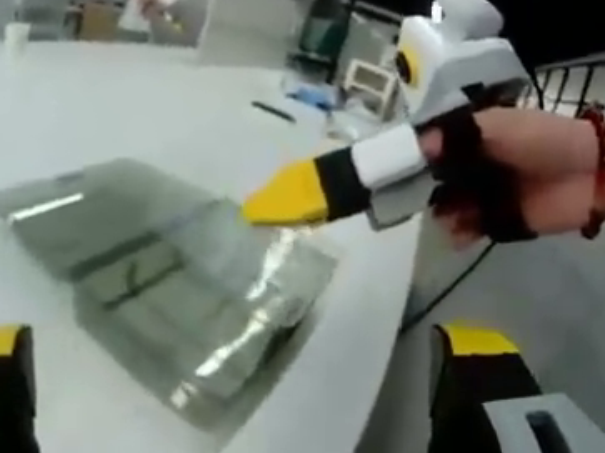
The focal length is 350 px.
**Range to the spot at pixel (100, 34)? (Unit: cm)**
Approximately 337.4 centimeters.

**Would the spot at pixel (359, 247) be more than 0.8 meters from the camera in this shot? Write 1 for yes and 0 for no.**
0

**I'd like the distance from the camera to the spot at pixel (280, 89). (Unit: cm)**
Close to 116.4 centimeters.

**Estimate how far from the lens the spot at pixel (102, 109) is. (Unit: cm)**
Roughly 48.3 centimeters from the viewpoint.

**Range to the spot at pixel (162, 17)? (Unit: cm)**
129.2 centimeters.

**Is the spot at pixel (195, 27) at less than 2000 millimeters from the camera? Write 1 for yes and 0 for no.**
1

